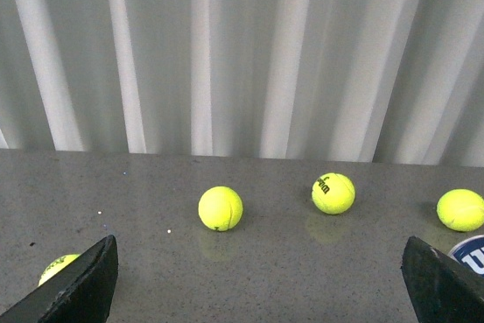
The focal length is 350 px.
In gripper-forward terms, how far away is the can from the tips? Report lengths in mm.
170

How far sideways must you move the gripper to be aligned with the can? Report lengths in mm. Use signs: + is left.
-234

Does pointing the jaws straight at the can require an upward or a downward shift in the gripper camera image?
down

